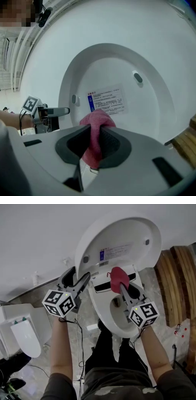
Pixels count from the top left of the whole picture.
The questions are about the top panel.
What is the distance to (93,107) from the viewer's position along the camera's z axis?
0.27 metres

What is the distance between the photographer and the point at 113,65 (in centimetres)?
25.2

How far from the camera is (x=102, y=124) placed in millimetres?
101

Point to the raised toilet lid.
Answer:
(151,95)

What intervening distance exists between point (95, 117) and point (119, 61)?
27.4 cm

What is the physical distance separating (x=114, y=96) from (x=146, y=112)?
153 millimetres

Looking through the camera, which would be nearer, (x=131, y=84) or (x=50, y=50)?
(x=131, y=84)

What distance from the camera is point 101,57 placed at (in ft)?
0.89

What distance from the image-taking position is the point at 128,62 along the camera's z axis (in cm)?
23.3

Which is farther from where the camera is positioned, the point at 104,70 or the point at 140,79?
the point at 104,70

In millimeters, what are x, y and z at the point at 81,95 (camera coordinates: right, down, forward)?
(-86, -15, 290)

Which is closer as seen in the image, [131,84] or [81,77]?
[131,84]

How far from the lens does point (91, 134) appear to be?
3.71 inches

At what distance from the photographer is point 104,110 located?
0.26 meters

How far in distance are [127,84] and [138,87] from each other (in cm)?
5.3

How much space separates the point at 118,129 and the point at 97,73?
0.26 m

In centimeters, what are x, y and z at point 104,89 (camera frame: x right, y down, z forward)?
(3.1, -3.8, 26.2)

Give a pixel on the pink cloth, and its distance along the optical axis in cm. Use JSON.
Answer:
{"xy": [96, 124], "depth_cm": 9.8}

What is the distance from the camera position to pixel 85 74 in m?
0.29
